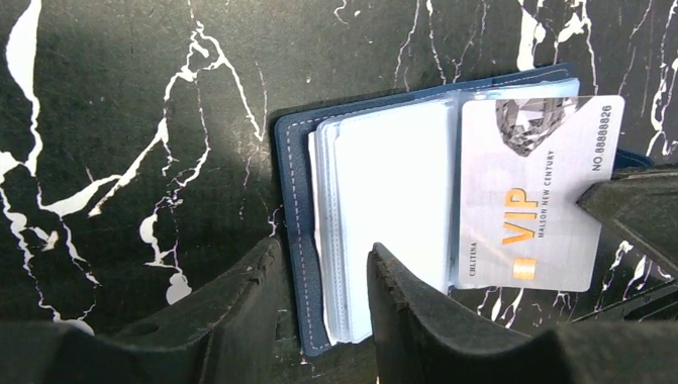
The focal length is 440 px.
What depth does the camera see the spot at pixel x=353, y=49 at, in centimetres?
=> The spot at pixel x=353, y=49 sits about 15.8 centimetres away.
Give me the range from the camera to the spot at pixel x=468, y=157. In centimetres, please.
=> Its depth is about 17.5 centimetres.
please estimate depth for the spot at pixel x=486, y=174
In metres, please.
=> Roughly 0.175 metres.
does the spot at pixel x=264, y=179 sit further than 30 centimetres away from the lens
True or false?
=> false
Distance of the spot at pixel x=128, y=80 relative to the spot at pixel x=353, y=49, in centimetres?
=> Best guess: 7.6 centimetres.
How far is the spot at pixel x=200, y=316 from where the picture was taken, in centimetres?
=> It's 8.1 centimetres away.
